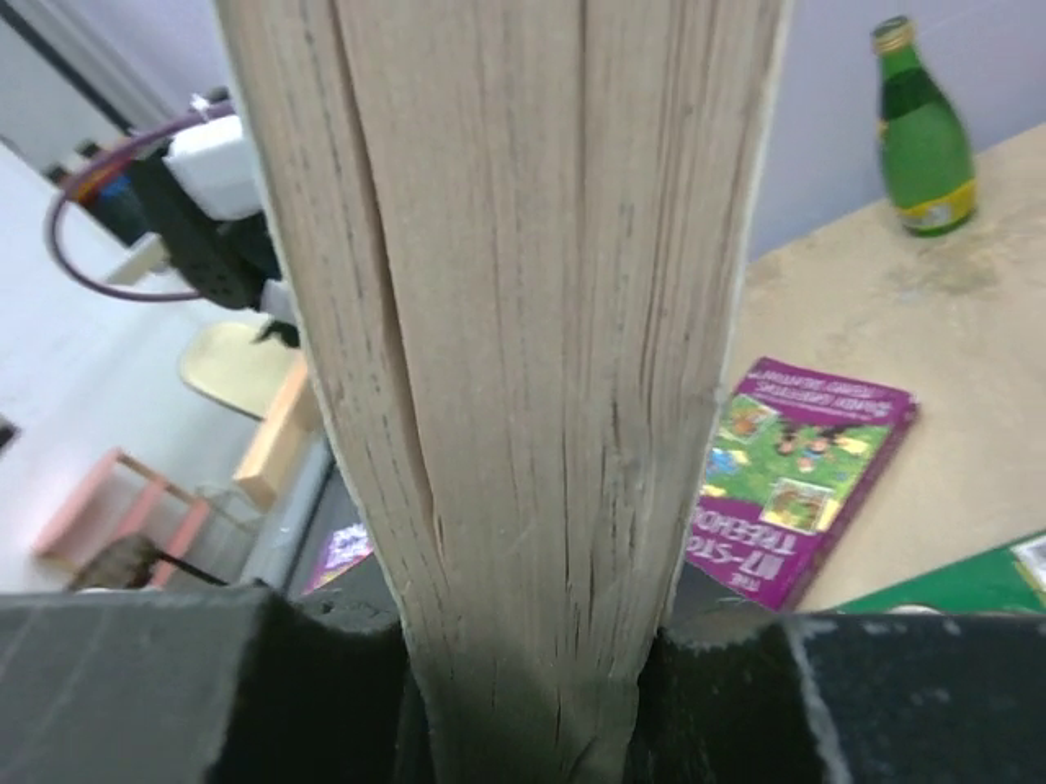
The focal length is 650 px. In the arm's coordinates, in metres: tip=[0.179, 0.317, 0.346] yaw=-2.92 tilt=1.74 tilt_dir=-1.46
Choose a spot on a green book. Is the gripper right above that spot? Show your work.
Green book: pixel (1004, 579)
Spot straight below the gripper: below the image
Error right in the image ≈ 0.117 m
Error up in the image ≈ 0.110 m
Image right, in the arm's axes = (cos(yaw), sin(yaw)) = (cos(-2.92), sin(-2.92)) = (-0.976, -0.220)
Image up, in the arm's axes = (-sin(yaw), cos(yaw)) = (0.220, -0.976)
Move = error right × image right + error up × image up = 0.117 × (-0.976, -0.220) + 0.110 × (0.220, -0.976) = (-0.090, -0.133) m
Target = tip + move = (0.179, 0.317) + (-0.090, -0.133) = (0.089, 0.184) m
Length of the move = √((-0.090)² + (-0.133)²) = 0.161 m
Lined up (within 0.02 m)? 0.161 ≥ 0.02, so no
